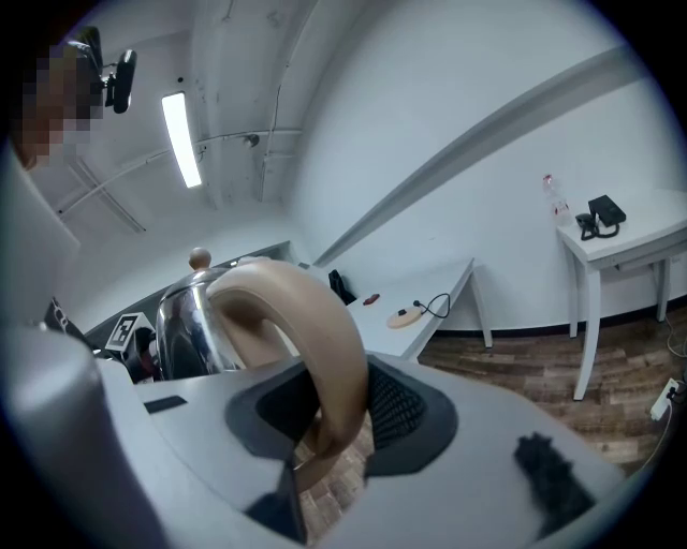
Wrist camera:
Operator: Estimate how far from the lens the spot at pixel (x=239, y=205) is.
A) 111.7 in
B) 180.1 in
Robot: A
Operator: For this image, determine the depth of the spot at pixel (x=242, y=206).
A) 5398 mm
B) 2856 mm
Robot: B
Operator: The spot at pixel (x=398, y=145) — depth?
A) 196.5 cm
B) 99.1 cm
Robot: B
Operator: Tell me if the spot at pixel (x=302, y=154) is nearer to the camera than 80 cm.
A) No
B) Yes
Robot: A
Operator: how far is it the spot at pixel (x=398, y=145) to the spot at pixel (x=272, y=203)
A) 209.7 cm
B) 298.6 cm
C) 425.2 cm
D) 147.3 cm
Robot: B
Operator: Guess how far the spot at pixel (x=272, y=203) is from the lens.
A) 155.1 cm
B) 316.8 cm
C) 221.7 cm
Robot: B
